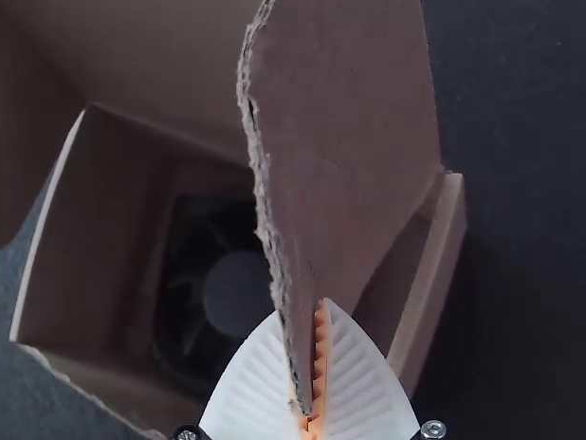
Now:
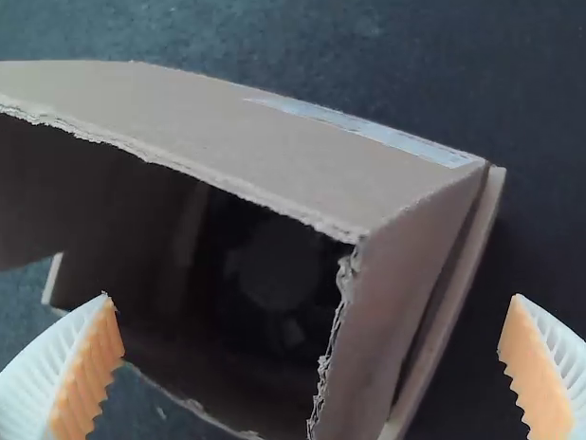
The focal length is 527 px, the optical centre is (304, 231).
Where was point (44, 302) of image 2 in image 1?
[11, 338]
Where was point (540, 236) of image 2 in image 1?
[519, 261]
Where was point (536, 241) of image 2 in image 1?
[515, 267]
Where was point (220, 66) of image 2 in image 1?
hidden
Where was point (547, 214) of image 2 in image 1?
[527, 238]
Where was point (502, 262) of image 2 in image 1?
[479, 290]
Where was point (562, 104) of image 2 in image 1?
[542, 119]
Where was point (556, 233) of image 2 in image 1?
[537, 258]
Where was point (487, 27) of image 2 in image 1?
[461, 41]
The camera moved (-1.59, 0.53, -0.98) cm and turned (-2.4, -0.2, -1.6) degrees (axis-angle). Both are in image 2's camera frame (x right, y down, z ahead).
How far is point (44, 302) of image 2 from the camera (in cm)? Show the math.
Same point in image 1: (11, 338)
Lens distortion: too large to triangulate
Estimated depth ~ 22.4 cm
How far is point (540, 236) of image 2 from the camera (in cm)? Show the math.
Same point in image 1: (519, 261)
Lens distortion: too large to triangulate
Estimated depth ~ 24.1 cm
